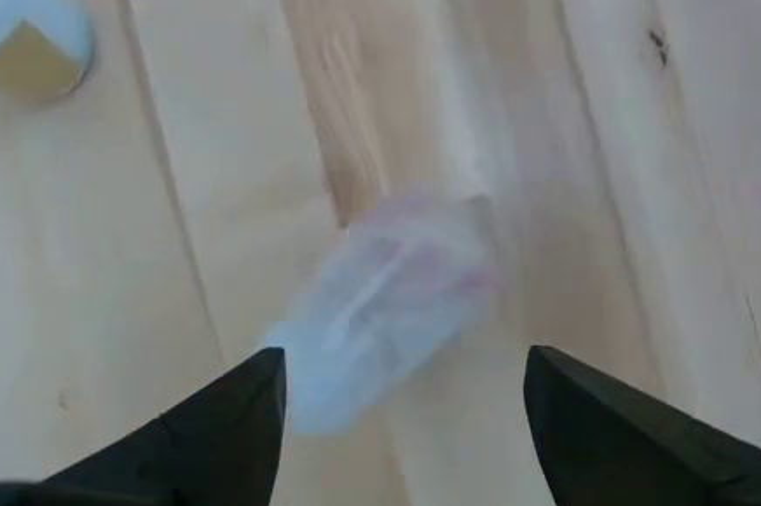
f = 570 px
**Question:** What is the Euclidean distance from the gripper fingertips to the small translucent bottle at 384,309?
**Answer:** 5.3 centimeters

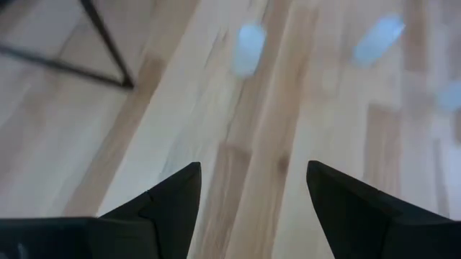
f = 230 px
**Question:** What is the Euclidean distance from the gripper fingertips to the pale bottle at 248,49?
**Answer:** 18.2 centimeters

